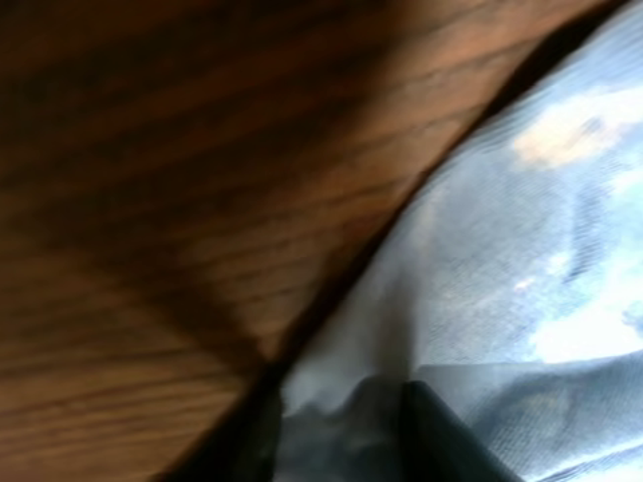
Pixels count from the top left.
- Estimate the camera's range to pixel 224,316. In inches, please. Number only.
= 3.1
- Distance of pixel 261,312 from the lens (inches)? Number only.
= 3.1
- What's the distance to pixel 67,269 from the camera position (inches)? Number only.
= 2.7
